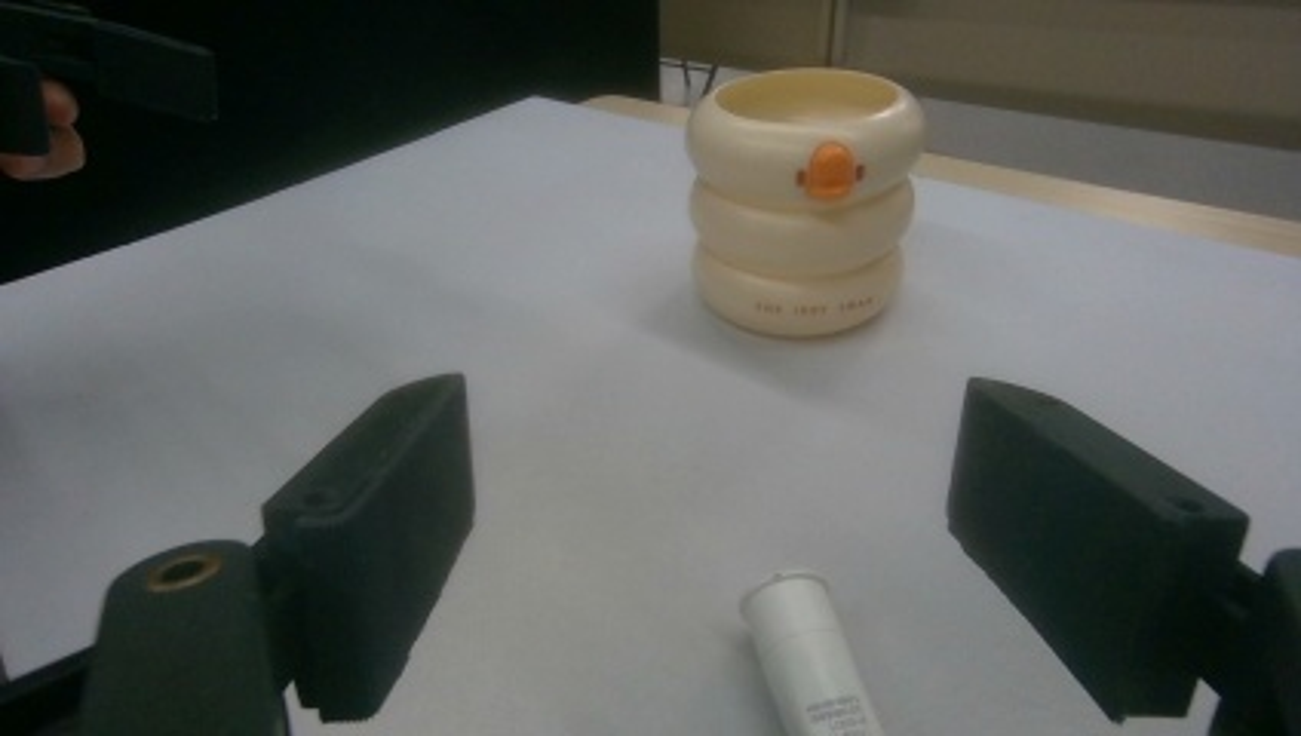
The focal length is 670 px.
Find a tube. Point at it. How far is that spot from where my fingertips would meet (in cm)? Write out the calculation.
Where the fingertips would meet: pixel (702, 406), depth ~ 11.2 cm
Tube: pixel (808, 654), depth ~ 17.1 cm
Forward = object depth - fingertip depth = 17.1 - 11.2 = 5.9 cm
Right of the fingertips ~ 3.2 cm
Down from the fingertips ~ 6.7 cm
Distance = sqrt(forward**2 + right**2 + down**2) = sqrt(5.9**2 + 3.2**2 + 6.7**2) = 9.5 cm
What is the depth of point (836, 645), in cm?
17.2
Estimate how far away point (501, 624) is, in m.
0.21
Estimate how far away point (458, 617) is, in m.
0.21
